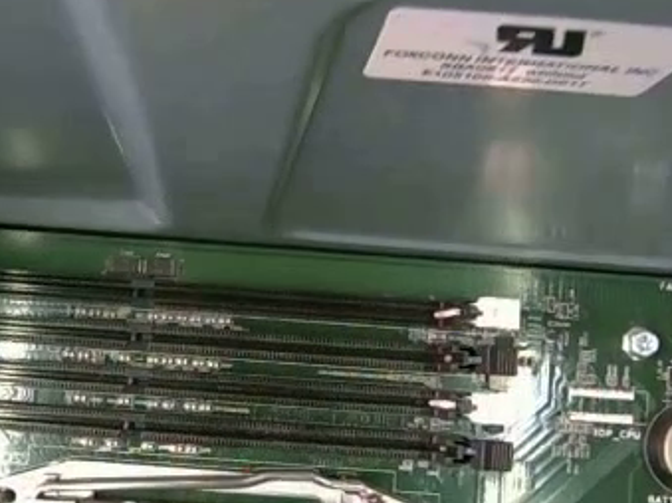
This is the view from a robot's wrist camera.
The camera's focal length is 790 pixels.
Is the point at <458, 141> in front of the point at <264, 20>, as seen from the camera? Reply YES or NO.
NO
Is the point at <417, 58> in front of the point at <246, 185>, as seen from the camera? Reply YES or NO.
YES
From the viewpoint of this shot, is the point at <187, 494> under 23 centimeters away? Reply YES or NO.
YES
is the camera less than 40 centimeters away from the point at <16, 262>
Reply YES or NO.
YES
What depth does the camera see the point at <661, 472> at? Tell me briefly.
Seen from the camera, the point at <661, 472> lies at a depth of 18.9 centimeters.
